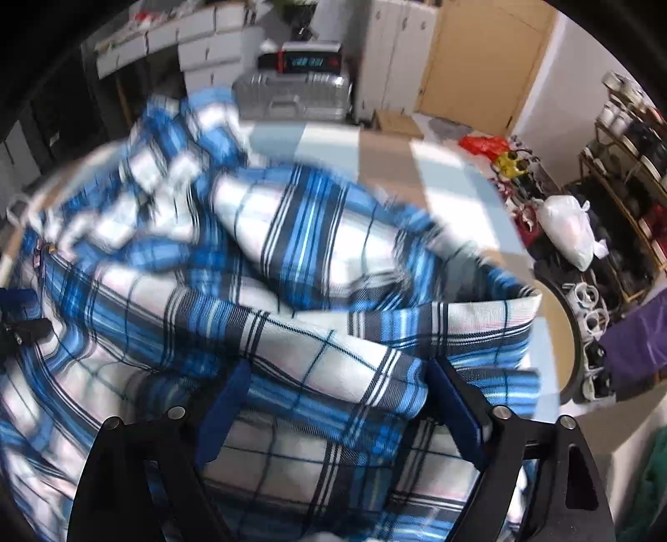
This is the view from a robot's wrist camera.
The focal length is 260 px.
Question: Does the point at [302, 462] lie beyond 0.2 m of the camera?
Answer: No.

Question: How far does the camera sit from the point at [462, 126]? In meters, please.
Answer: 1.279

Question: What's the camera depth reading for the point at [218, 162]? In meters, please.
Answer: 0.145

